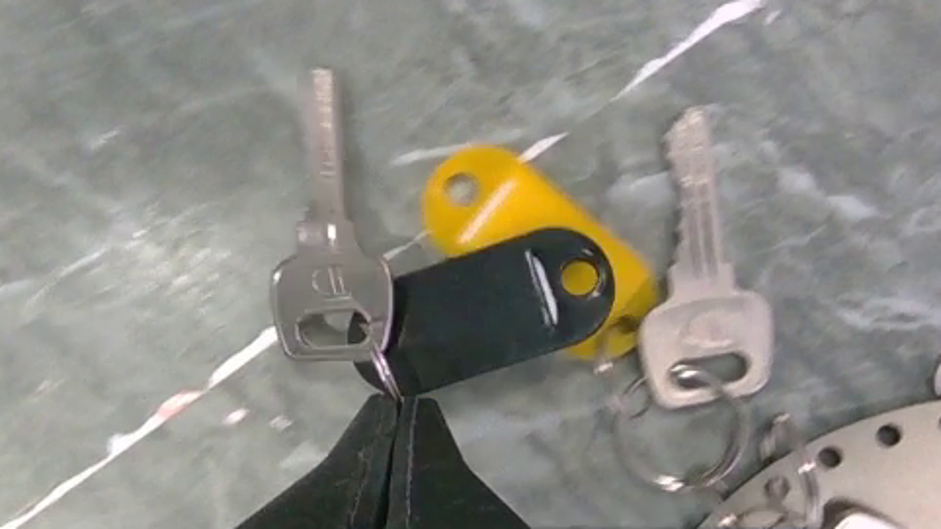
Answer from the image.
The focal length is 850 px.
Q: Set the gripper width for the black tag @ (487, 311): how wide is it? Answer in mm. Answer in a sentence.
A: The physical width of the black tag @ (487, 311) comes out to 21 millimeters.
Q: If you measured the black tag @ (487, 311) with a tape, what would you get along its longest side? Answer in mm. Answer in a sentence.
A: Taking its longest dimension, the black tag @ (487, 311) measures about 41 millimeters.
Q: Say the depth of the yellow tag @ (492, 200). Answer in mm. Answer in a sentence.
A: Relative to the camera, the yellow tag @ (492, 200) sits at a depth of 154 millimeters.
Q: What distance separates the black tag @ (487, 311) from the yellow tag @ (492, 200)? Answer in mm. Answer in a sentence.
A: The straight-line distance between the black tag @ (487, 311) and the yellow tag @ (492, 200) is 20 millimeters.
